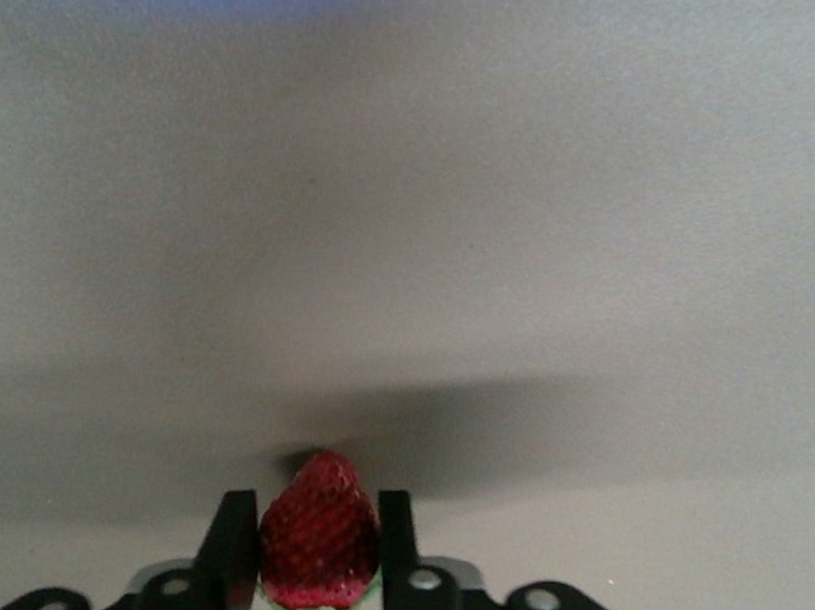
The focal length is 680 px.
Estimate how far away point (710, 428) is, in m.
0.16
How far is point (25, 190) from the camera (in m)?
0.13
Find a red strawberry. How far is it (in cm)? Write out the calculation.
Position in the image: (319, 530)
Edges: (316, 456), (321, 607)
Size in the image = √((321 − 316)² + (607 − 456)²) = 151 px
Real size ≈ 3.2 cm
Distance = focal length × real size ÷ size in the image = 680 × 3.2 ÷ 151 = 14.4 cm
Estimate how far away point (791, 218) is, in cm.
13.3
